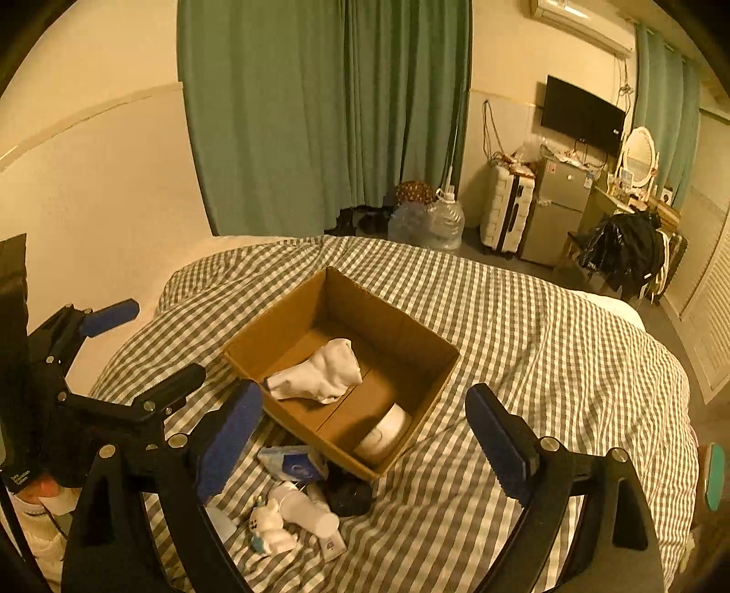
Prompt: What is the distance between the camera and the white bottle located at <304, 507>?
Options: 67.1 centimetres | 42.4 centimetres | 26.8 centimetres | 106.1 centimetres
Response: 26.8 centimetres

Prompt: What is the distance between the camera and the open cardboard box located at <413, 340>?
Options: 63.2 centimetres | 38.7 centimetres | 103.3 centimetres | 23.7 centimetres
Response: 38.7 centimetres

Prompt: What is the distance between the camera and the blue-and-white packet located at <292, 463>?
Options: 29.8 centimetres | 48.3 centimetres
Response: 29.8 centimetres

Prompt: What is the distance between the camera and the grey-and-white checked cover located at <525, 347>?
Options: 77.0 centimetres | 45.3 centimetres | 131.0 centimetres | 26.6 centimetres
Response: 45.3 centimetres

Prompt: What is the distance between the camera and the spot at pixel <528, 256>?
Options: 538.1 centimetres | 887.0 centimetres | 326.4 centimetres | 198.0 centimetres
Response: 198.0 centimetres

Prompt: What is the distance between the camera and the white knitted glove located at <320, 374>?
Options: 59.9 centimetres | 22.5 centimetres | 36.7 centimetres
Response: 36.7 centimetres

